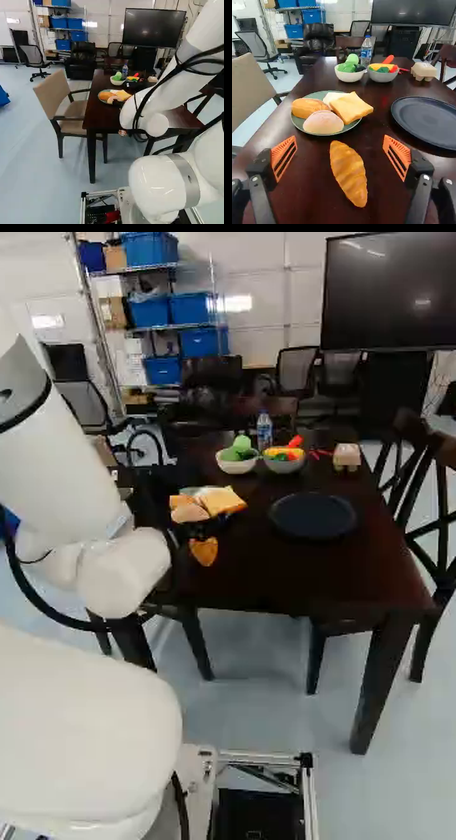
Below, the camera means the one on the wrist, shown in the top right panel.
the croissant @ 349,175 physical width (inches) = 2.4
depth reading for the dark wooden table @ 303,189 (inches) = 8.8
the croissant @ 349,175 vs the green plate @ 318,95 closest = croissant
